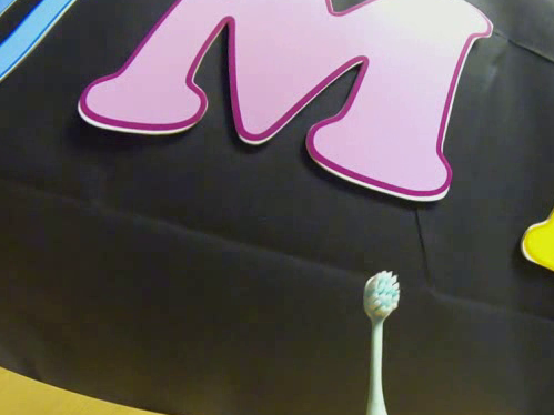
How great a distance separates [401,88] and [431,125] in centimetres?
5.2

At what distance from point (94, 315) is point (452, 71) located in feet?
1.490

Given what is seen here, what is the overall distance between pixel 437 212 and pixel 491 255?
8.8cm

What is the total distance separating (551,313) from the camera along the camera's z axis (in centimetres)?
33.1

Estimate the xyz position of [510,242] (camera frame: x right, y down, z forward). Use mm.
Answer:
(253, 34, 329)

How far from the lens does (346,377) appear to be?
1.049ft

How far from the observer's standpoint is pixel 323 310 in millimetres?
317

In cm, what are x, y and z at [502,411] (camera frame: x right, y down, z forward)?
(29.7, 31.0, 33.5)

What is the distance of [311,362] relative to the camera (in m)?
0.318

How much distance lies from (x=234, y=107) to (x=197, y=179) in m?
0.077

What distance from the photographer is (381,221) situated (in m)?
0.320

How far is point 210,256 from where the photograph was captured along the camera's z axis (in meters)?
0.311

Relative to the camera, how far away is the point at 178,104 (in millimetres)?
299

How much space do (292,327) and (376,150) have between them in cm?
20.4

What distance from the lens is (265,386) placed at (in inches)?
12.61

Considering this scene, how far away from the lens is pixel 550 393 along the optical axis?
0.330 meters

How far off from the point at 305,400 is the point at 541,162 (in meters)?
0.413

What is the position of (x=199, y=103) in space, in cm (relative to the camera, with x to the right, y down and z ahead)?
(-7.3, -10.6, 30.2)
